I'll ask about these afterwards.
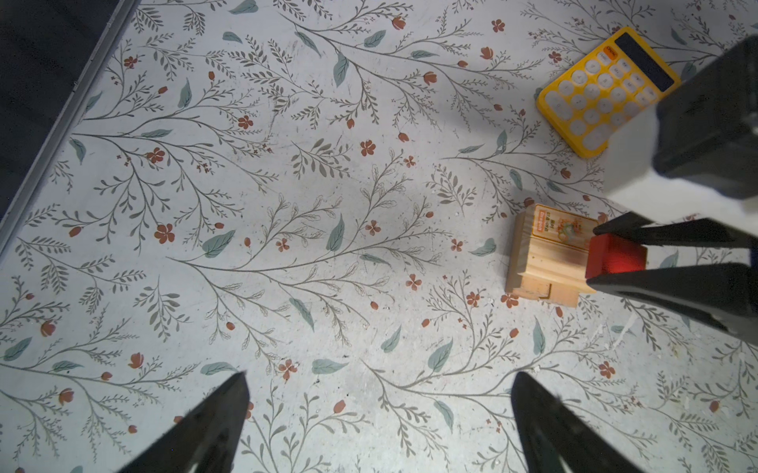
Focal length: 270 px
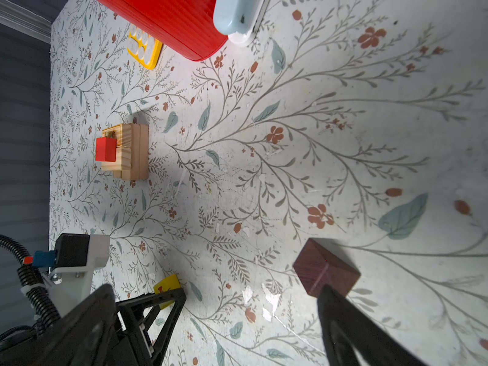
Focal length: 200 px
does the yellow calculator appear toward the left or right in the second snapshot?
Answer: left
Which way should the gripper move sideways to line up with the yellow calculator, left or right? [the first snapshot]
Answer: right
